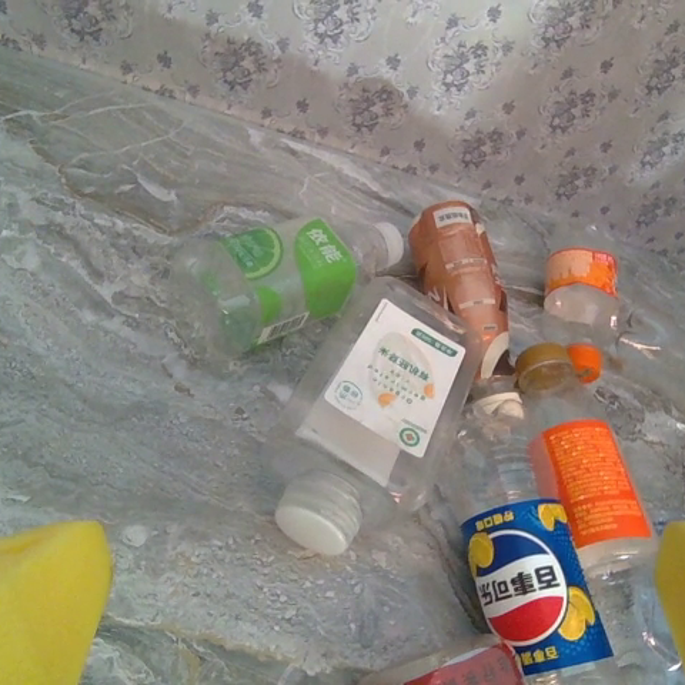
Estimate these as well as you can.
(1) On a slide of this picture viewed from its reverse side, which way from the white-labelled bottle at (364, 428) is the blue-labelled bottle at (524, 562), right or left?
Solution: left
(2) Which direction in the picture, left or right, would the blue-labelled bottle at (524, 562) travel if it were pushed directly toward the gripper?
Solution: left
